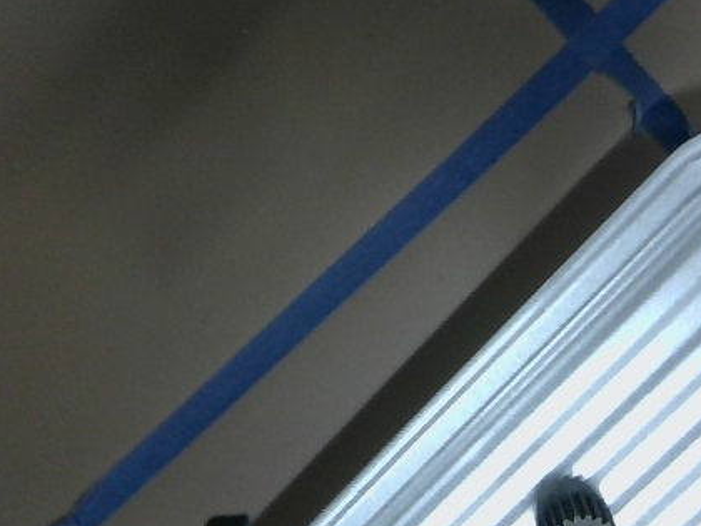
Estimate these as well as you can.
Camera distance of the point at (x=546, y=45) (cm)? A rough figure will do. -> 20 cm
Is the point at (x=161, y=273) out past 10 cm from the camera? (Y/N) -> Y
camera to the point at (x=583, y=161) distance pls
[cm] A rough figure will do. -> 20 cm
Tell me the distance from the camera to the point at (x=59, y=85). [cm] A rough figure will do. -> 21 cm
